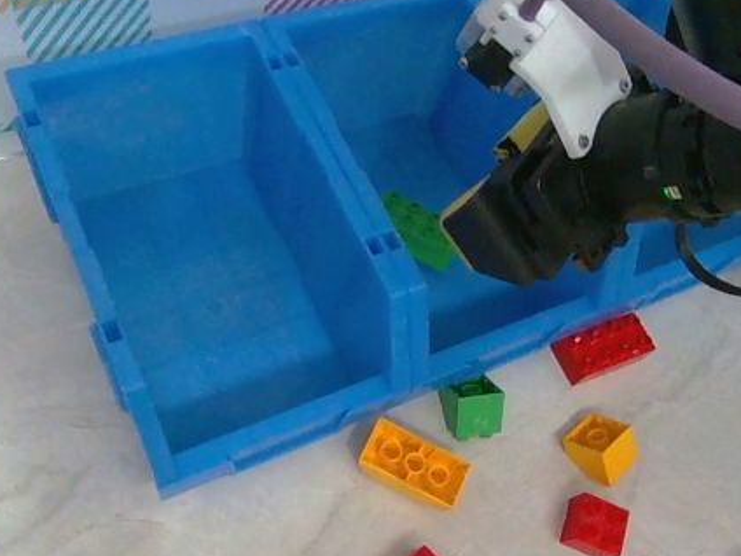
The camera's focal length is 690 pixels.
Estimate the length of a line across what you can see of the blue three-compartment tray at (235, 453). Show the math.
Physical size ≈ 24.3 cm
Edges: (276, 18), (424, 390)
Size in pixels = √((424 − 276)² + (390 − 18)²) = 400 px
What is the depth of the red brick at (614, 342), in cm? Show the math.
Physical size ≈ 6.8 cm
Edges: (560, 365), (646, 330)
Size in pixels = √((646 − 560)² + (365 − 330)²) = 93 px
Depth = focal length × physical size ÷ size in pixels = 690 × 6.8 ÷ 93 = 50.5 cm
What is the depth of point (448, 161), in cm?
53.3
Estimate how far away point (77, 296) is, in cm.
44.9
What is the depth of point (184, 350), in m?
0.44
